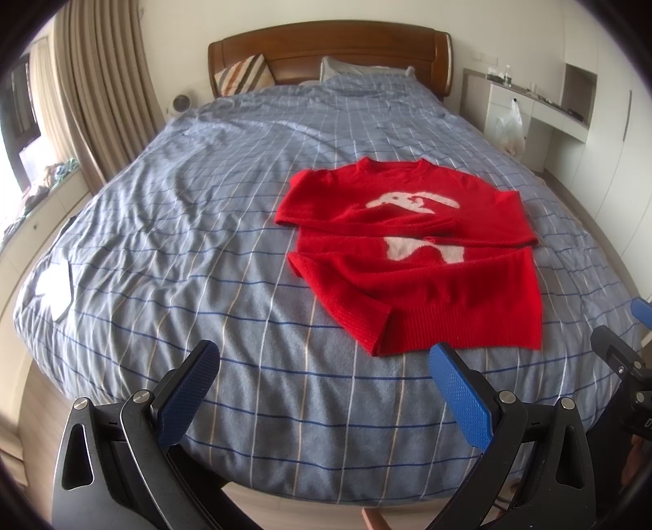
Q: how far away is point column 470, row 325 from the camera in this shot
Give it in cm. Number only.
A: 23.7
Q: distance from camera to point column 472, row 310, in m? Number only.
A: 0.245
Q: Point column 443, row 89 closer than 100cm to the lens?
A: No
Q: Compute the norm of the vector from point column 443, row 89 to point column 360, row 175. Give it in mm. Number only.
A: 1665
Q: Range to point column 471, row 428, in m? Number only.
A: 0.063
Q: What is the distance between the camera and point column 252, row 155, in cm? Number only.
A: 60.1
